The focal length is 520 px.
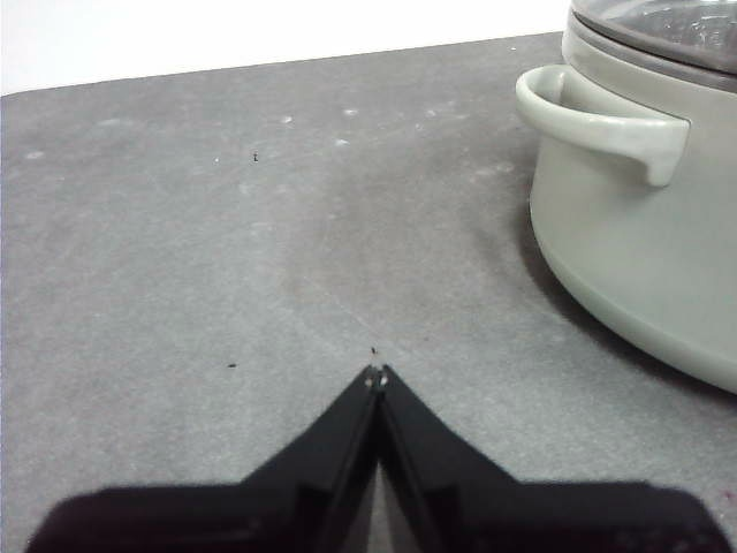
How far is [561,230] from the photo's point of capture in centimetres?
25.1

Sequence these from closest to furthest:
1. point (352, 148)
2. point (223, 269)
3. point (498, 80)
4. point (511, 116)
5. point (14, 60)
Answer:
point (223, 269) → point (352, 148) → point (511, 116) → point (498, 80) → point (14, 60)

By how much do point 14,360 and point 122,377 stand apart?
0.07 metres

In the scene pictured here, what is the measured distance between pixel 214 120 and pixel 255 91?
0.09 metres

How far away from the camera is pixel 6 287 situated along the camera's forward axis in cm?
33.1

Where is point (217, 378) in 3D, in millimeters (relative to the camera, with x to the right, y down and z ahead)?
(-79, 50, 260)

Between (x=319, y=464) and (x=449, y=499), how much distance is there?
0.03m

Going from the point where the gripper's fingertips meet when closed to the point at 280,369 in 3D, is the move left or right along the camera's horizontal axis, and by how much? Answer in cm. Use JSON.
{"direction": "left", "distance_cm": 4.8}

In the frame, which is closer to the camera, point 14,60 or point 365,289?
point 365,289

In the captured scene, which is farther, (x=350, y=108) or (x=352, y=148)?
(x=350, y=108)

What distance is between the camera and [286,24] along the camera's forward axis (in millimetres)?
679

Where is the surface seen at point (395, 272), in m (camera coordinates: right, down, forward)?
(0.011, -0.003, 0.319)

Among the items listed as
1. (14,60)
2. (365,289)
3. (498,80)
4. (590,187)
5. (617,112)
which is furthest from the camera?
(14,60)

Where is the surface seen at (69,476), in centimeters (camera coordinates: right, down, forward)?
(-13.0, 8.5, 22.3)

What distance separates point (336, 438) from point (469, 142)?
0.40 m

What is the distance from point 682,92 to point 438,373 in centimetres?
15.2

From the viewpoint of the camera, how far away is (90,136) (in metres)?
0.53

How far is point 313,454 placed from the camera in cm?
8.7

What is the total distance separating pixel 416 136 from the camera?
47.8cm

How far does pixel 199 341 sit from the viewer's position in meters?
0.28

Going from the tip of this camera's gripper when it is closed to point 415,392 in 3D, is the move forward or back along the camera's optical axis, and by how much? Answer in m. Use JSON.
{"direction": "forward", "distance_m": 0.113}

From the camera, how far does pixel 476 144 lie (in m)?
0.45

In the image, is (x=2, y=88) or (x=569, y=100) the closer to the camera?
(x=569, y=100)

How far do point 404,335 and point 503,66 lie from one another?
459 mm

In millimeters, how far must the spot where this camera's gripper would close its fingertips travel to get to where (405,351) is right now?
135

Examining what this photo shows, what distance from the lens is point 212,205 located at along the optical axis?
398mm

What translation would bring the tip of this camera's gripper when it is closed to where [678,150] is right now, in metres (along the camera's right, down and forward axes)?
(0.102, -0.070, 0.045)
